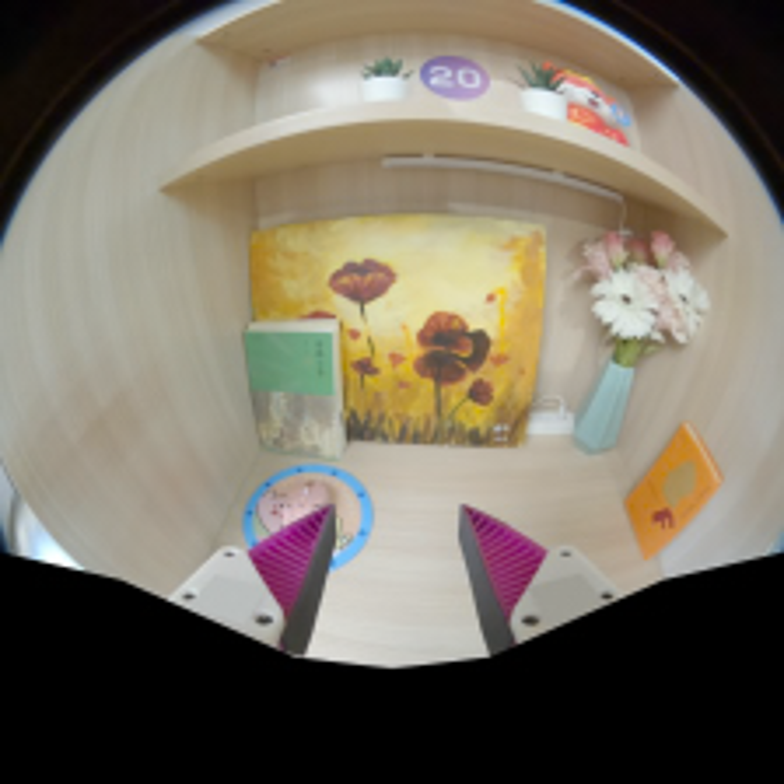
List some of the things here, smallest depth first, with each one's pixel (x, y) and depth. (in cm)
- light blue vase: [600, 421]; 45.3 cm
- yellow flower painting: [439, 316]; 46.5 cm
- green book: [295, 369]; 48.9 cm
- blue round plate: [355, 488]; 49.0 cm
- white power strip: [551, 414]; 57.2 cm

